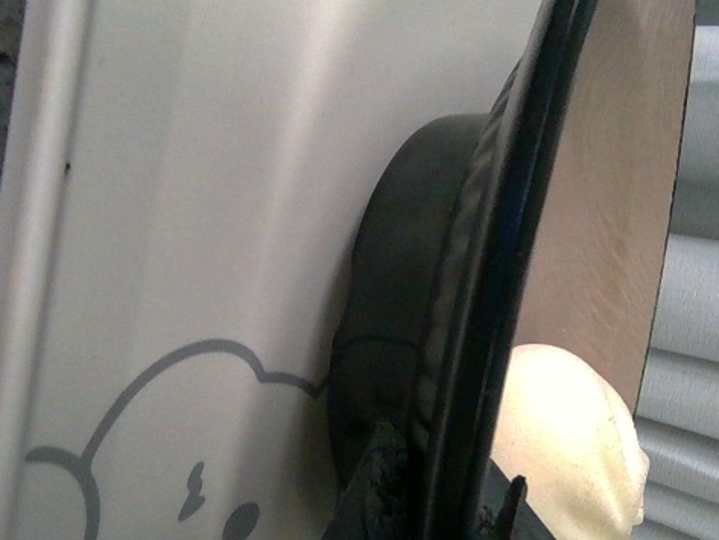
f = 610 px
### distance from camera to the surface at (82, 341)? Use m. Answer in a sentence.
Seen from the camera, the surface at (82, 341) lies at a depth of 0.073 m.

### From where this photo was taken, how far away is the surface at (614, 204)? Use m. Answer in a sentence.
The camera sees the surface at (614, 204) at a depth of 0.205 m.

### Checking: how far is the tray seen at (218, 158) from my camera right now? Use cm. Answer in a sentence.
The tray seen at (218, 158) is at a depth of 8.7 cm.

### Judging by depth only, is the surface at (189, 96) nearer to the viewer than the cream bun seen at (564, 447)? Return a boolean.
true

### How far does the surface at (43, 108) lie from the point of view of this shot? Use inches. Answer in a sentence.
The range from the camera to the surface at (43, 108) is 2.6 in.

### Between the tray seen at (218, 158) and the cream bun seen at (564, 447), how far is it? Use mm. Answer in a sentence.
distance from the cream bun seen at (564, 447) to the tray seen at (218, 158) is roughly 103 mm

